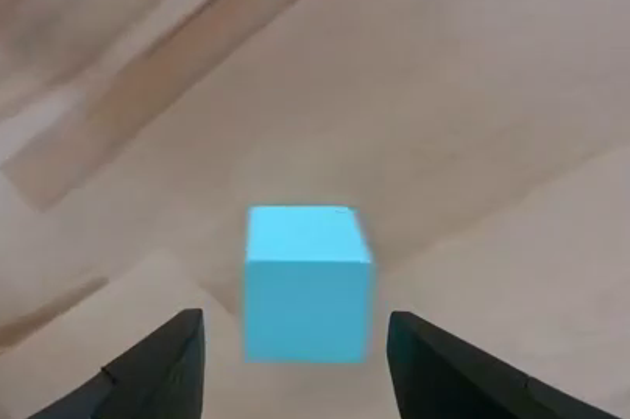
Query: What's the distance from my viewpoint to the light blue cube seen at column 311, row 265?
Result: I'd estimate 11.5 centimeters.
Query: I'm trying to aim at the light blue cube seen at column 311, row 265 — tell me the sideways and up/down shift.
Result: Shift it 0.1 centimeters right and 1.3 centimeters up.
